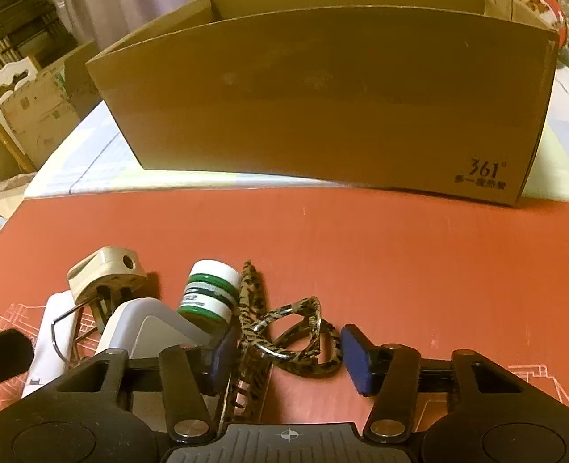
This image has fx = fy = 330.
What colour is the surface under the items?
The surface is reddish-orange.
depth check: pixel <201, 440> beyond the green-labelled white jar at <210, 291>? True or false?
False.
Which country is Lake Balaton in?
Hungary
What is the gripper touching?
It seems to be at a brown and black patterned item with a loop.
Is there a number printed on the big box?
Yes, there is.
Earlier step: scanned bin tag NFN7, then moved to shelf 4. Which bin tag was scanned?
NFN7
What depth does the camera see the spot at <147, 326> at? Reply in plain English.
That's 12.3 centimetres.
